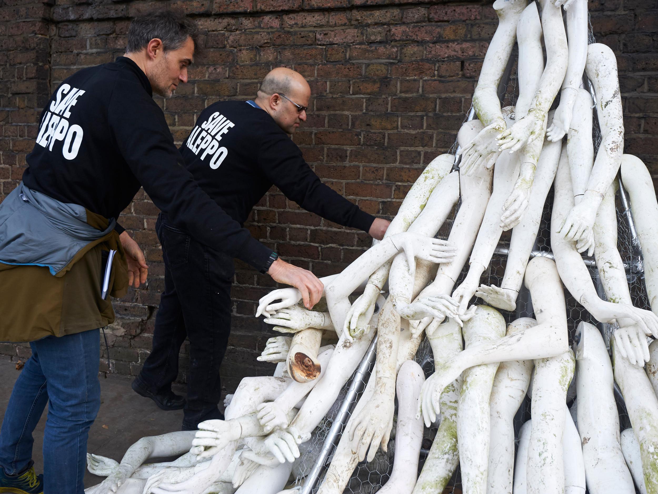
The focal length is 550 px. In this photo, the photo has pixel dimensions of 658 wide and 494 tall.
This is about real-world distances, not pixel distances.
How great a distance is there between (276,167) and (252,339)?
1187 mm

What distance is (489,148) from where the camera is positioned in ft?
5.56

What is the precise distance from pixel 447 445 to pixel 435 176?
2.99 feet

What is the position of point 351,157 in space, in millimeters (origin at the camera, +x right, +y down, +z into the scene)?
(119, -480, 2947)

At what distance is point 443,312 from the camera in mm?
1511

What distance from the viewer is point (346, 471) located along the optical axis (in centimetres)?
150

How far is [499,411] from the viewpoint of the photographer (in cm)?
154

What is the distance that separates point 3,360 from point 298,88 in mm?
2624

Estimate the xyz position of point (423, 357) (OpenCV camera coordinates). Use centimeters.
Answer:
(34, 40, 200)

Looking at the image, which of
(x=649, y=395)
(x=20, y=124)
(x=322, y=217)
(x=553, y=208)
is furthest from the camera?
(x=20, y=124)

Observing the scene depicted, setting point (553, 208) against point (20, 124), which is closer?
point (553, 208)

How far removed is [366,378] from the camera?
184cm

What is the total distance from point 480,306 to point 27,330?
138 cm

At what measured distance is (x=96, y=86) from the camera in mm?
1699

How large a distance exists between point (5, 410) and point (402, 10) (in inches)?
111

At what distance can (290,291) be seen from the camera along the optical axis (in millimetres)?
1725

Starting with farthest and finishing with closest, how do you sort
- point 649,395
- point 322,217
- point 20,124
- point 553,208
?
point 20,124
point 322,217
point 553,208
point 649,395

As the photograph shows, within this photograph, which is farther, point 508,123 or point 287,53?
point 287,53

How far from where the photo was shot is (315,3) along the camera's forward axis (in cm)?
289

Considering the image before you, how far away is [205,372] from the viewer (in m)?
2.69

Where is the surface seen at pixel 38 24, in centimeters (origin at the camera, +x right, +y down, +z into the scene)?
(-173, -133, 329)

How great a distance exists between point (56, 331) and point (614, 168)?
1788mm

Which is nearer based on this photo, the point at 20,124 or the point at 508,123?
the point at 508,123
